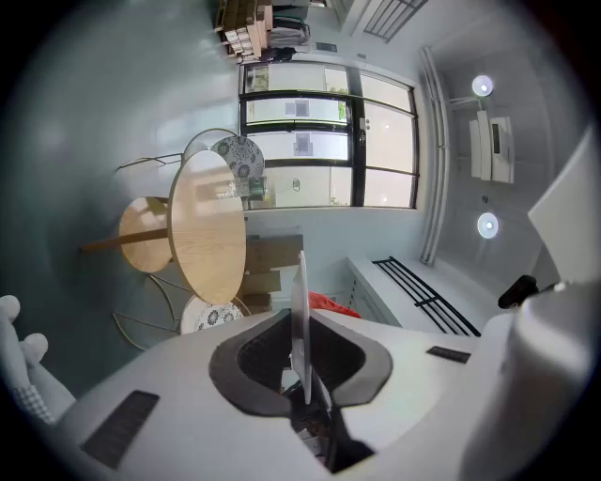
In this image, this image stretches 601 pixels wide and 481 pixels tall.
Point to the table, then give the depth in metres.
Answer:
[208,235], 0.400 metres

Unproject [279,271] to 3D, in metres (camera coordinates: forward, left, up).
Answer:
(3.111, 0.403, -0.685)

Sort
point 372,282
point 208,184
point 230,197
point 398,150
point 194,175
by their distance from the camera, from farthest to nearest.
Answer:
point 398,150
point 372,282
point 230,197
point 208,184
point 194,175

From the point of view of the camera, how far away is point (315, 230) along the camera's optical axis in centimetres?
288.0

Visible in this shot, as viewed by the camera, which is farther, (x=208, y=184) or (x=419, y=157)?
(x=419, y=157)

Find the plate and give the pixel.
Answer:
[299,291]

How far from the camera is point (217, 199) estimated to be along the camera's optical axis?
46.6 cm

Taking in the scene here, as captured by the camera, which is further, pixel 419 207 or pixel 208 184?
pixel 419 207

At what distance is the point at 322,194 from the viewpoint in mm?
2961

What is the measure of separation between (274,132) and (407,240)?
3989 millimetres

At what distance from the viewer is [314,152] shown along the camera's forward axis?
8.653 feet

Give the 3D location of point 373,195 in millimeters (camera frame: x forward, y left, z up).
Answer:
(3027, -1787, 1053)

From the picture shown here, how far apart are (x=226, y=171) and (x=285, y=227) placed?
2267mm

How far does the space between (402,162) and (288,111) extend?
2896 mm

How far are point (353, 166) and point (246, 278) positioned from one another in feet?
11.245

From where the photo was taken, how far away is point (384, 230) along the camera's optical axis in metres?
2.990

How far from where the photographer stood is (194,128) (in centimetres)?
213.4

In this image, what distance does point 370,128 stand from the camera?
8.112 feet

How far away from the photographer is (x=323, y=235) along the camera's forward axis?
2921 millimetres

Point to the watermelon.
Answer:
[331, 303]
